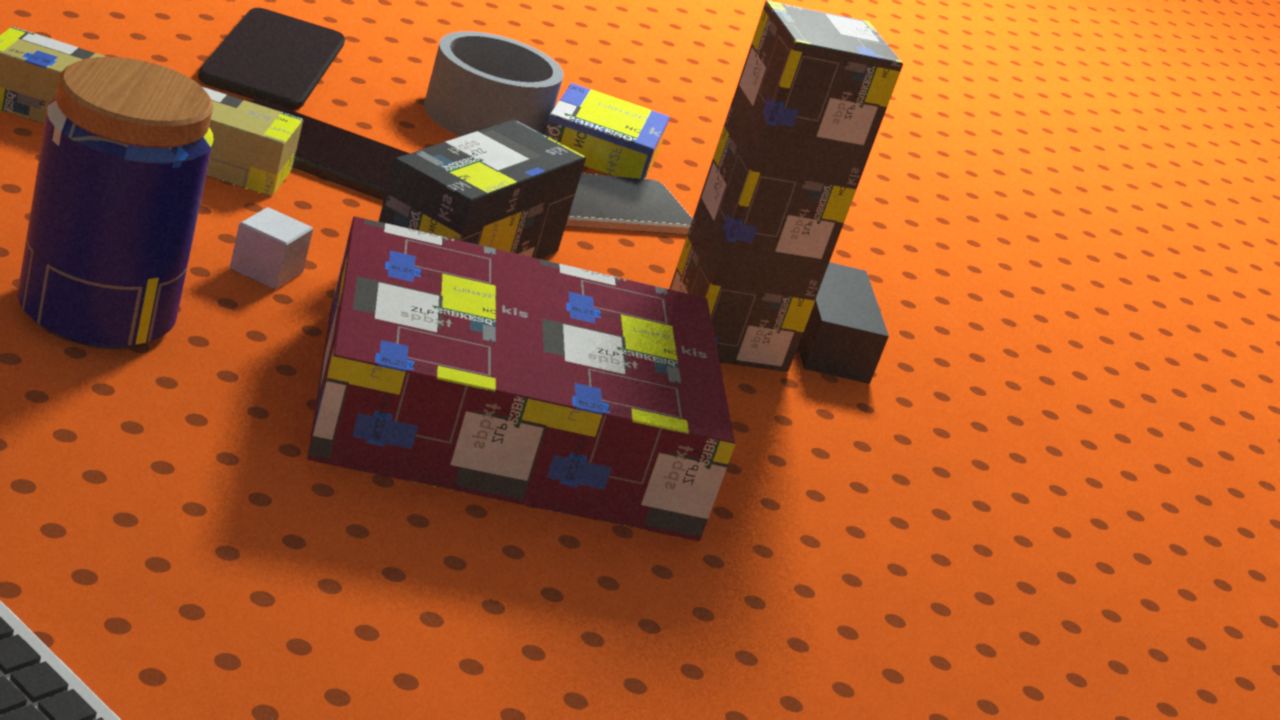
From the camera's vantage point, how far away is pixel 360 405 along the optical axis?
0.997 meters

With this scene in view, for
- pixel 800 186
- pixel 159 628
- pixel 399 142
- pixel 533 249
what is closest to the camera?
pixel 159 628

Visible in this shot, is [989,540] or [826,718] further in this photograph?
[989,540]

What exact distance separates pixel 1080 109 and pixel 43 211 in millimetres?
1143

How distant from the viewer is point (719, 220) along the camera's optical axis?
47.38 inches

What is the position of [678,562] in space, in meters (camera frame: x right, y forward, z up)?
(0.020, 1.028, -0.103)

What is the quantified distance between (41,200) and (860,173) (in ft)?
1.523

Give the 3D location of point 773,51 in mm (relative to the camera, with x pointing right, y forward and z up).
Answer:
(77, 1158, 177)

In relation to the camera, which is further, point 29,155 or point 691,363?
point 29,155

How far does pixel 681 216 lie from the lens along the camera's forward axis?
138.7 centimetres

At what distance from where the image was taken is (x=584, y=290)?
1121mm

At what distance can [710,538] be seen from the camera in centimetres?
105.7

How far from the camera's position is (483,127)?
141.2 cm

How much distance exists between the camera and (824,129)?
116.2cm

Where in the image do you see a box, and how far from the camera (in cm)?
[522,382], 101.2 cm

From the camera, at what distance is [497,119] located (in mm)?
1410

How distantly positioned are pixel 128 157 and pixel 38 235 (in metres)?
0.074

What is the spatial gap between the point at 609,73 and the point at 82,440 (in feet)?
2.422
